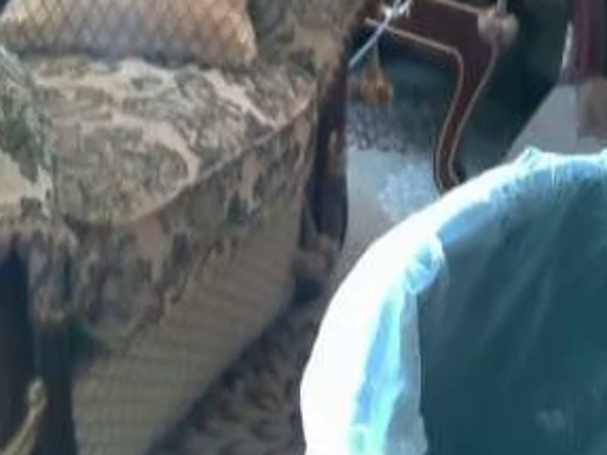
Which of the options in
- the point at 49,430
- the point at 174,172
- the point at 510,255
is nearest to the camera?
the point at 510,255

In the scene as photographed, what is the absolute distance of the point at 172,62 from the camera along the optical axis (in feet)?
3.871

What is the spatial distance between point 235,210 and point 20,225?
1.565 ft

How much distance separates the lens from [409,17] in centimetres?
191.1

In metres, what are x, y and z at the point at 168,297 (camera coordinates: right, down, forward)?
(-0.190, 0.073, 0.962)

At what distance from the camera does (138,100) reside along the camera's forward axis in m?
1.070

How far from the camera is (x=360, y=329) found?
0.193 meters

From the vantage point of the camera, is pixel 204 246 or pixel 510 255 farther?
pixel 204 246

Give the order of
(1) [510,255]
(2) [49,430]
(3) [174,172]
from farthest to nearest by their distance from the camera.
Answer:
(3) [174,172] > (2) [49,430] > (1) [510,255]

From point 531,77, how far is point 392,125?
536 mm

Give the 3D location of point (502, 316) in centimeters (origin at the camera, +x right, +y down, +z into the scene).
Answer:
(6.9, 2.3, 23.9)

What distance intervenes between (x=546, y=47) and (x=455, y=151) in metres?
0.327

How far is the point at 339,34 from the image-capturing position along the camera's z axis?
1300 mm

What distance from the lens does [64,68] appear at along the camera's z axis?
113.3cm

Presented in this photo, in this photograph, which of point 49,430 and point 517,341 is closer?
point 517,341

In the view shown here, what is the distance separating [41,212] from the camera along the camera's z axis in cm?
63.6

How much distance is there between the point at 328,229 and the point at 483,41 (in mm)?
627

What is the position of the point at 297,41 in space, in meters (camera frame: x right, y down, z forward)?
(-0.012, -0.263, 1.307)

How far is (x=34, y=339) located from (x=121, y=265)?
0.127 m

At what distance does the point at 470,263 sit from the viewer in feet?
0.728

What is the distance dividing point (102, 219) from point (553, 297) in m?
0.714

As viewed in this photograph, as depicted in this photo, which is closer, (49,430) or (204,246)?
(49,430)

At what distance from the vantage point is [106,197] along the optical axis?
2.925 feet
